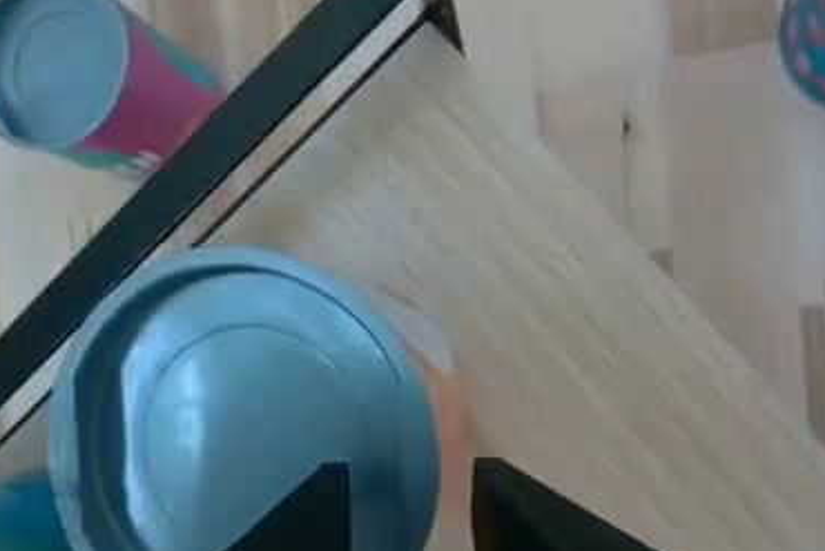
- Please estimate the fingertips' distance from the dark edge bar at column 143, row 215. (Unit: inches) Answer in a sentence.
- The separation between the fingertips and the dark edge bar at column 143, row 215 measures 2.9 in.
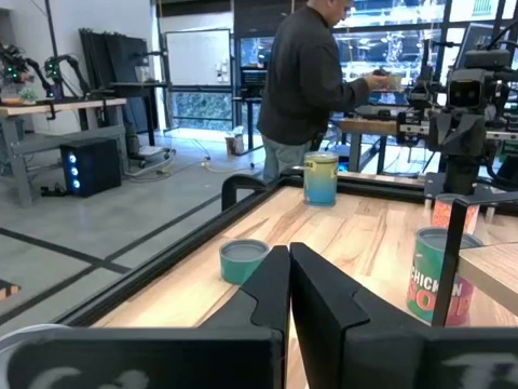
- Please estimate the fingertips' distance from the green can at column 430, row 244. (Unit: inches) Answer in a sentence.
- The separation between the fingertips and the green can at column 430, row 244 measures 11.9 in.
